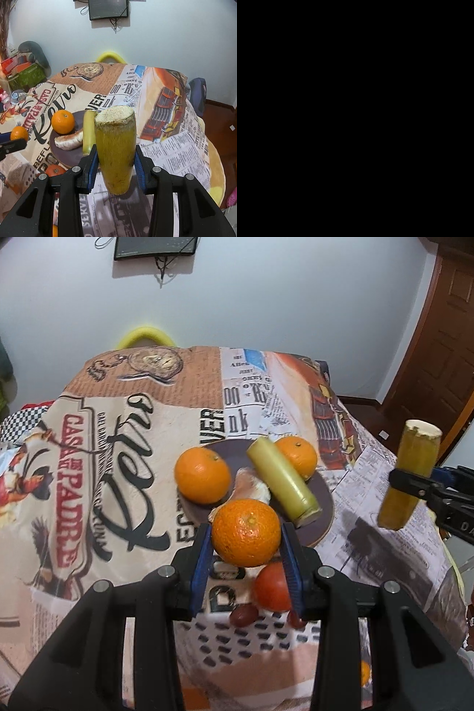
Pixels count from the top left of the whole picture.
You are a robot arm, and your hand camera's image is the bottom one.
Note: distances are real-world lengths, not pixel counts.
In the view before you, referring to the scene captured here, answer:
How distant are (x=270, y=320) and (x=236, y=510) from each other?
1373mm

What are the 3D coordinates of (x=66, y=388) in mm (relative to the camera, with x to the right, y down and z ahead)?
(-329, -161, 313)

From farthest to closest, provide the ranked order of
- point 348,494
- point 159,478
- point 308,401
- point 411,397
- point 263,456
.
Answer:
1. point 411,397
2. point 308,401
3. point 348,494
4. point 159,478
5. point 263,456

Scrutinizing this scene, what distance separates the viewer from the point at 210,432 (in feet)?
1.17

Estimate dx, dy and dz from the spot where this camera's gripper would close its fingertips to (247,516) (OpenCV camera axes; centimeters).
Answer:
(-0.1, -1.2, -2.1)

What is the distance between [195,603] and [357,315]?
72.92 inches

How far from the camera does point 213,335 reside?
1.10 meters

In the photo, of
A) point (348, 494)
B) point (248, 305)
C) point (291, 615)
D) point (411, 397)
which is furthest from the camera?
point (411, 397)

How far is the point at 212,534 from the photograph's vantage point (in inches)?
4.44

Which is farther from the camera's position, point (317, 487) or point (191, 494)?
point (317, 487)

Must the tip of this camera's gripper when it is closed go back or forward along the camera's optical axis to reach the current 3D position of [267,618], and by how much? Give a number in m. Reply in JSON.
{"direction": "forward", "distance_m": 0.047}

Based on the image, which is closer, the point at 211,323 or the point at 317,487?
the point at 317,487

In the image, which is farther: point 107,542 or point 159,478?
point 159,478

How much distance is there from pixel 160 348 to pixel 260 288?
910 millimetres

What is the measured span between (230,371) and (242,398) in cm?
10.7

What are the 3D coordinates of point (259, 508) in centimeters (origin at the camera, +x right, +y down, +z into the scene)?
(1.2, 1.8, 11.5)

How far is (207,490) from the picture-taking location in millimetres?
224

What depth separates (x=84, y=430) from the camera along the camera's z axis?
0.29 m

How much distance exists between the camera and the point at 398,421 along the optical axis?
168.3cm

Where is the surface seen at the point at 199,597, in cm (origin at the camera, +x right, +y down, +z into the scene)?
(-1.4, 4.6, 7.4)

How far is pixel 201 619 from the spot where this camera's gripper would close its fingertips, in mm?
111

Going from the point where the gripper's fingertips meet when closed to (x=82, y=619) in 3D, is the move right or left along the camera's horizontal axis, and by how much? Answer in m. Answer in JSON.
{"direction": "left", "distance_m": 0.057}

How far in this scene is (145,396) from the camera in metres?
0.35

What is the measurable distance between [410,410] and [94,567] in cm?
226.7

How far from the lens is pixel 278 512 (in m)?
0.26

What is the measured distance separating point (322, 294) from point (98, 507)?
1.57m

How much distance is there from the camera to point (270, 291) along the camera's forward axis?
3.121 feet
